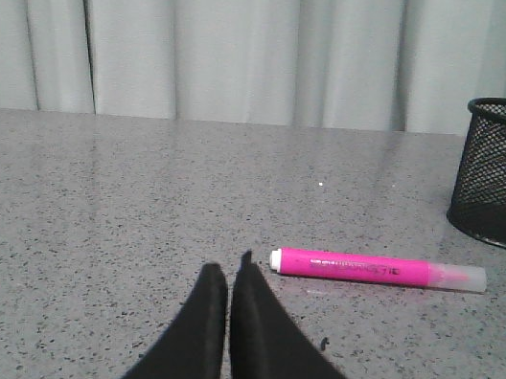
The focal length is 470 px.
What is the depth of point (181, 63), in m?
0.63
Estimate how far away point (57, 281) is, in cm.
28.1
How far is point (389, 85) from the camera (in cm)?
63.5
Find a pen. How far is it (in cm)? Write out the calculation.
Location: (298, 262)
Endpoints: (270, 259), (485, 279)
Size in the image = sqrt((485 - 270)^2 + (279 - 259)^2) = 216 px
True size ≈ 13.2 cm
Depth = focal length * true size / size in the image = 470 * 13.2 / 216 = 28.7 cm
